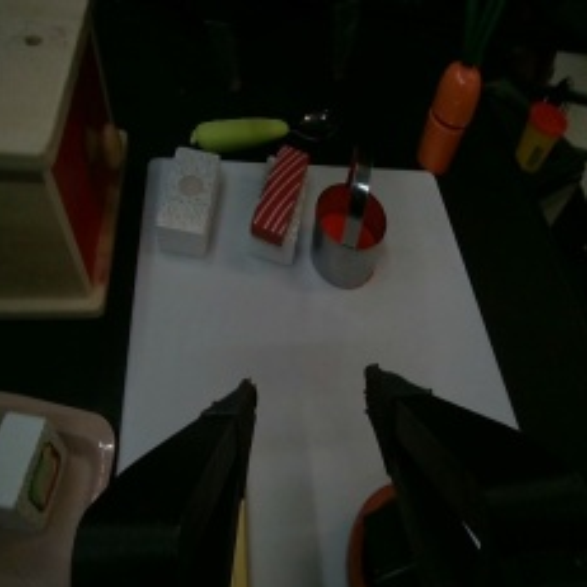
Which horizontal direction in the camera image points from the carrot toward the white sponge: right or left?
left
If the carrot is towed to the right on screen, is it being pulled toward the white sponge?
no
If this picture were rotated 90 degrees counterclockwise, which of the carrot or the white sponge would be further left?
the carrot
